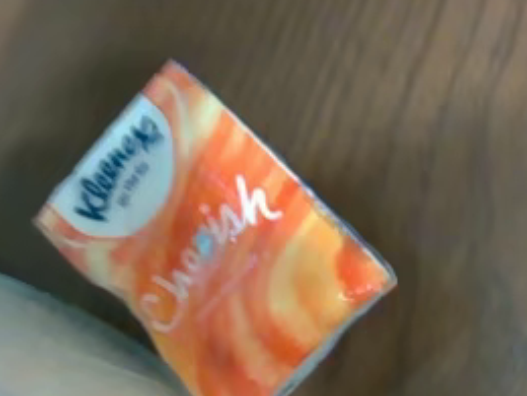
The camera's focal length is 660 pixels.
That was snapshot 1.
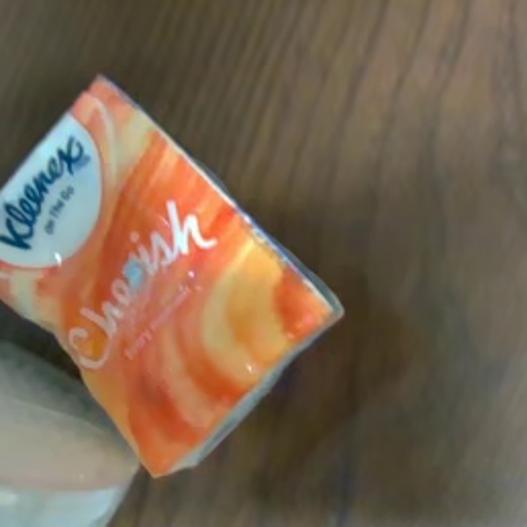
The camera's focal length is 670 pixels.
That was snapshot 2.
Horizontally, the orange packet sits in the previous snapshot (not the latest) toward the left.
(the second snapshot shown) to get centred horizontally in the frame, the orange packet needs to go right.
